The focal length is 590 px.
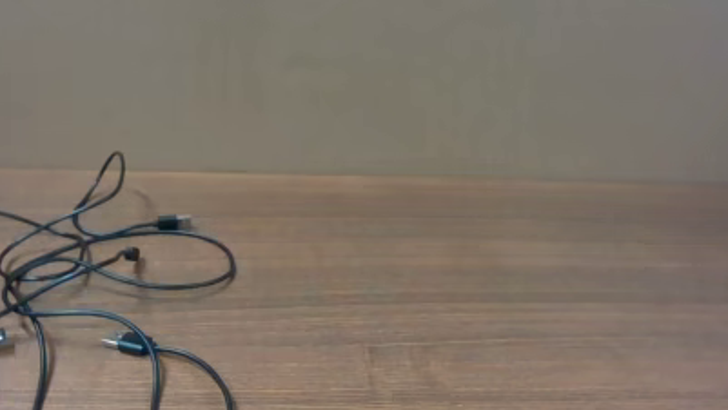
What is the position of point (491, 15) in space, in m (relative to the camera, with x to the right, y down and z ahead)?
(0.117, -0.178, 0.585)

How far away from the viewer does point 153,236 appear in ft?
1.567

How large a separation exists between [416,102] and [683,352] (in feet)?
1.082

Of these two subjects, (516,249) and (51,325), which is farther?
(516,249)

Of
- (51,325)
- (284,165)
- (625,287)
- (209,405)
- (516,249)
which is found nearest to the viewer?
(209,405)

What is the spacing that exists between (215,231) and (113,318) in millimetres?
138

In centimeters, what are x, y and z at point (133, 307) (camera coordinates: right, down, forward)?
(-15.9, 7.0, 38.8)

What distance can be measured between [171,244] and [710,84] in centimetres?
56.5

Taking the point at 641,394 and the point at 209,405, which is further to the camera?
the point at 641,394

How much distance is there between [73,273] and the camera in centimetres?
41.4

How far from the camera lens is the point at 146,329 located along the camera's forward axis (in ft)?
1.213

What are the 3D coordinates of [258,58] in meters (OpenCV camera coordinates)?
(-0.102, -0.139, 0.570)

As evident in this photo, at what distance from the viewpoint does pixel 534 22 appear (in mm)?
595

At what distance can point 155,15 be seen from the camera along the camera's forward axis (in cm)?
53.8

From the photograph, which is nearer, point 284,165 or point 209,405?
point 209,405

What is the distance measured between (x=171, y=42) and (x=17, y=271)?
0.256 meters

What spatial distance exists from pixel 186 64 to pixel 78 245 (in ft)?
0.681

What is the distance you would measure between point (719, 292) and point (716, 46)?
0.278 meters

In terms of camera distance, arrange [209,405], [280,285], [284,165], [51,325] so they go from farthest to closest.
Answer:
[284,165] > [280,285] > [51,325] > [209,405]

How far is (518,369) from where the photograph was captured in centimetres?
37.7

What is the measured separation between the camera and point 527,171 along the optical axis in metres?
0.668

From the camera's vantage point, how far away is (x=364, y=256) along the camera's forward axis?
482mm

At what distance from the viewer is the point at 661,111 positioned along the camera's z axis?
0.658 meters
